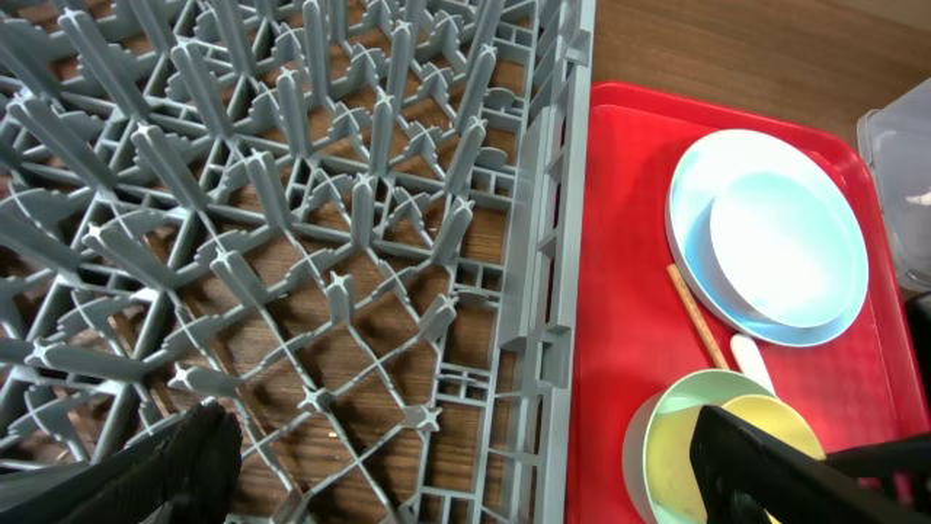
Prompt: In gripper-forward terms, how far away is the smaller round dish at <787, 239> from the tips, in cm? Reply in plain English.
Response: The along-axis distance from the fingertips to the smaller round dish at <787, 239> works out to 27 cm.

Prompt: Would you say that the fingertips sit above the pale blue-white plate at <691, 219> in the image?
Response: No.

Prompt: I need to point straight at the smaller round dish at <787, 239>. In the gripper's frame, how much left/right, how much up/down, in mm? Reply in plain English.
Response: To line the gripper up with the smaller round dish at <787, 239> in its own frame, it should move 253 mm to the right and 73 mm down.

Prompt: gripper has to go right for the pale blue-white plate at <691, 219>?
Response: Yes

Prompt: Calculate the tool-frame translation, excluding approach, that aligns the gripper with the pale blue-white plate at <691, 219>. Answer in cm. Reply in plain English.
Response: The alignment correction needed for the pale blue-white plate at <691, 219> in gripper coordinates is 18 cm to the right and 6 cm down.

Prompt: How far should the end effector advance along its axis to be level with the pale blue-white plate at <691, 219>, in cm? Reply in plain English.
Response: The pale blue-white plate at <691, 219> lies ahead of the gripper tips, along the gripper axis, by 28 cm.

